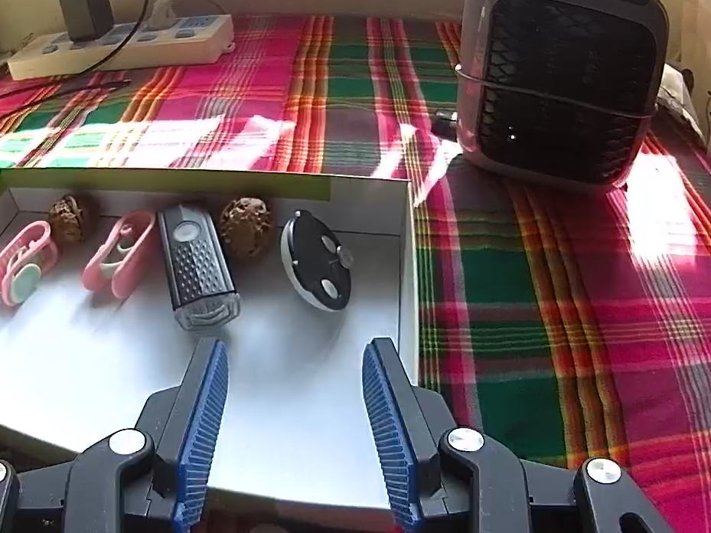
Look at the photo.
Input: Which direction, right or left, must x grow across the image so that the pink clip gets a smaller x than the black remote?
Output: Right.
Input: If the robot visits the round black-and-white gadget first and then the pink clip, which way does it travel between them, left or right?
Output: Left.
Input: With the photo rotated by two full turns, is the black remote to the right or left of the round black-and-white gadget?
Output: Left.
